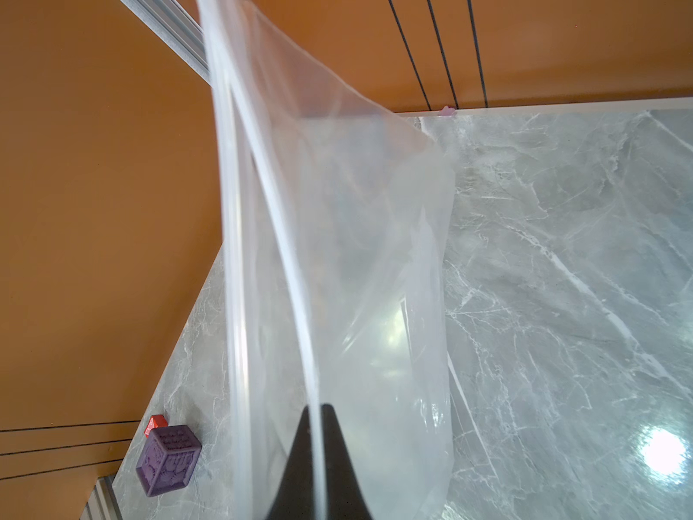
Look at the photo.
Question: Would a ruler show the purple cube as wider than 0.13m? Reply YES or NO.
Answer: NO.

Question: What's the depth of the purple cube in this frame? [meters]
Answer: Roughly 0.387m.

